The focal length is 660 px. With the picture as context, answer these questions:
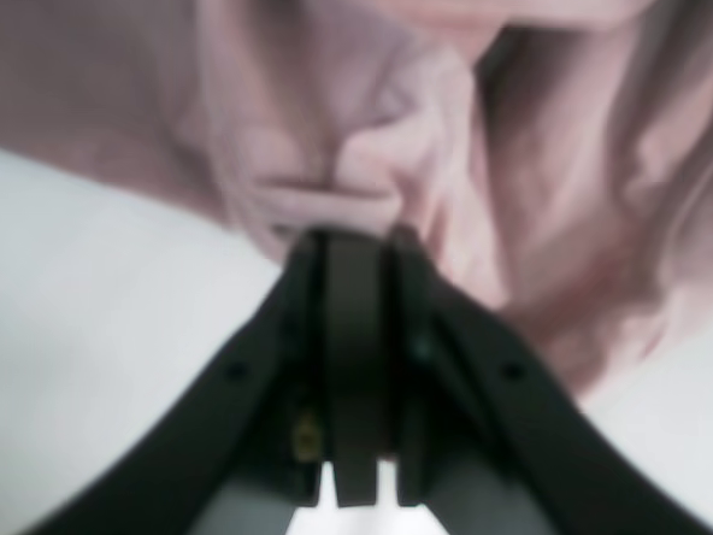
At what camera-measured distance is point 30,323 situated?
23.8 centimetres

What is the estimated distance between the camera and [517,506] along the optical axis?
67 mm

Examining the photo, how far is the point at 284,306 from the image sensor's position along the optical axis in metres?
0.097

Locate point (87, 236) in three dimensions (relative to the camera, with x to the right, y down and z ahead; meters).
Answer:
(-0.094, -0.010, 0.237)

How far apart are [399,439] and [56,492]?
7.06 inches

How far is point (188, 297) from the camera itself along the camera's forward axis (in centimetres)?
22.6

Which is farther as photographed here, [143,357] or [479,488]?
[143,357]

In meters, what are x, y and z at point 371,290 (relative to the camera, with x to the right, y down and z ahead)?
(0.002, 0.004, 0.098)

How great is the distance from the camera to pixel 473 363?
0.273 feet

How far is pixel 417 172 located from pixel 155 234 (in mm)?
132

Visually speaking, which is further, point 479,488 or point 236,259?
point 236,259

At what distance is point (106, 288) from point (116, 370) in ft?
0.094

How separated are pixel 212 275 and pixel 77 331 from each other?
5.4 cm

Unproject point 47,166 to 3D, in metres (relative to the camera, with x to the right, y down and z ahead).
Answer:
(-0.111, -0.036, 0.243)

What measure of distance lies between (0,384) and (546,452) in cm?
22.7

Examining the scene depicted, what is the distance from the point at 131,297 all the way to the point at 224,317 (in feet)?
0.114

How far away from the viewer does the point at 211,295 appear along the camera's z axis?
0.737 ft

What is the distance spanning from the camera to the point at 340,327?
94mm

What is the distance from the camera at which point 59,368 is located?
234 millimetres

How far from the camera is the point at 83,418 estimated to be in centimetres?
23.0
